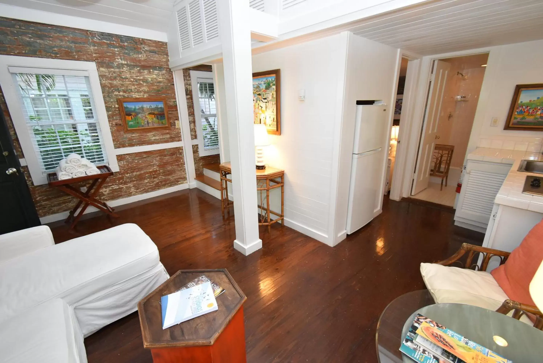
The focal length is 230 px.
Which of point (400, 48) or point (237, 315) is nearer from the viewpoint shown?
point (237, 315)

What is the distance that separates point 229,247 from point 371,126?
7.13 feet

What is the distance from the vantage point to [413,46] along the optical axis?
9.07 ft

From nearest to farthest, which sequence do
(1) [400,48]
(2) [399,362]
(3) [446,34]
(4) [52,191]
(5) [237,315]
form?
(2) [399,362] < (5) [237,315] < (3) [446,34] < (1) [400,48] < (4) [52,191]

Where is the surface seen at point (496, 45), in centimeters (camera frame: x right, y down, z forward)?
(265, -160, 275)

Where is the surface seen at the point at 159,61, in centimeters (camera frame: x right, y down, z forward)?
(-189, -203, 394)

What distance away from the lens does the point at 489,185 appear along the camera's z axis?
2.73 m

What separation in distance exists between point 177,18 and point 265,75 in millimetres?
1798

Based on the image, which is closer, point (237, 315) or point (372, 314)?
point (237, 315)

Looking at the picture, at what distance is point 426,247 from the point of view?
266 cm

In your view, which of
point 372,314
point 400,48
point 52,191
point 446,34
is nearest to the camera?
point 372,314

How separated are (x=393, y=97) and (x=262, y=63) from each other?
1759 millimetres

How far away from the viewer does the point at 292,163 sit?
2.97 metres

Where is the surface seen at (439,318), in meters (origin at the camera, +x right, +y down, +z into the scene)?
(0.84, 0.68, 1.17)

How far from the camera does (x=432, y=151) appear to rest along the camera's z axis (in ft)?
13.3

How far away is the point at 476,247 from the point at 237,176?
6.49 ft

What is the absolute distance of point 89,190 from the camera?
3.47m

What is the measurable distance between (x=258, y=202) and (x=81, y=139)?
9.14ft

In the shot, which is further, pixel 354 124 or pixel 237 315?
pixel 354 124

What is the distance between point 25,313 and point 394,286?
267 cm

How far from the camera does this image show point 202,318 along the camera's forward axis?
119 cm

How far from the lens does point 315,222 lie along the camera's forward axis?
285cm

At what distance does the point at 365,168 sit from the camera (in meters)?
2.84
